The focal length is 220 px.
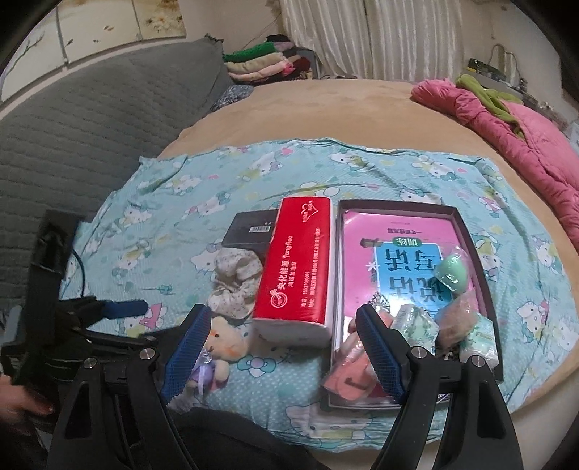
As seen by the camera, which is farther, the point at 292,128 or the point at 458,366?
the point at 292,128

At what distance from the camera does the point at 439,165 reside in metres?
0.44

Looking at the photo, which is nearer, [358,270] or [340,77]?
[358,270]

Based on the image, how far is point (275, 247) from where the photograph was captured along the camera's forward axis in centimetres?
25.4

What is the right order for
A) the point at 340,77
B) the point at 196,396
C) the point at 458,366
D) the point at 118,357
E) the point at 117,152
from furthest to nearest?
the point at 340,77 > the point at 117,152 > the point at 196,396 > the point at 118,357 > the point at 458,366

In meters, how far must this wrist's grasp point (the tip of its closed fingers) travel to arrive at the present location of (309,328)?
0.08

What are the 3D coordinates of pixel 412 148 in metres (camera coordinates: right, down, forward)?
(0.358, -0.280, 0.512)

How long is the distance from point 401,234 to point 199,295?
337 mm

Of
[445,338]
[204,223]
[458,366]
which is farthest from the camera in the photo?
[204,223]

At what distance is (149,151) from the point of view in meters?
0.77

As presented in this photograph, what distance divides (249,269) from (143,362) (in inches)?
9.26

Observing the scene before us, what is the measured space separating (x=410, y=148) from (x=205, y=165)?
0.60 meters

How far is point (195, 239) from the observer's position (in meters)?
0.41

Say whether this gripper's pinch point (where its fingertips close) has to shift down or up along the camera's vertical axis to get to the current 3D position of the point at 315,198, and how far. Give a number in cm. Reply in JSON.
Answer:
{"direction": "up", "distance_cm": 10.3}

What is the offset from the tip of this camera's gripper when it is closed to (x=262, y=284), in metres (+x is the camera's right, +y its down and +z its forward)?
(-0.025, 0.001, 0.097)

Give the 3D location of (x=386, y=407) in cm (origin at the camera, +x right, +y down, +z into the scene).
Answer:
(10.4, 16.6, 17.0)

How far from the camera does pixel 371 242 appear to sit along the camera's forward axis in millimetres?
328

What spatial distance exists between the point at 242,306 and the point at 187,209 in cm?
31.3

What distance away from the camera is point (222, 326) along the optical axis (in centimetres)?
25.6

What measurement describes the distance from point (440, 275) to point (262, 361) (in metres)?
0.25

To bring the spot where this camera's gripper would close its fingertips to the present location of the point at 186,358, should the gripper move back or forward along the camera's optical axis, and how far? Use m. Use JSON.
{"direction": "back", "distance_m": 0.049}

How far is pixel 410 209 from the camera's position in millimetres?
340

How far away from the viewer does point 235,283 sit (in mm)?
298

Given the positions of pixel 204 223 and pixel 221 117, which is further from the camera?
pixel 221 117

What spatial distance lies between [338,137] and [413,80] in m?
2.55

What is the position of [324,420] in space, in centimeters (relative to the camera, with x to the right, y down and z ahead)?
(4.4, 19.6, 19.5)

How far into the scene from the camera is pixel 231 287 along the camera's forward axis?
0.981 feet
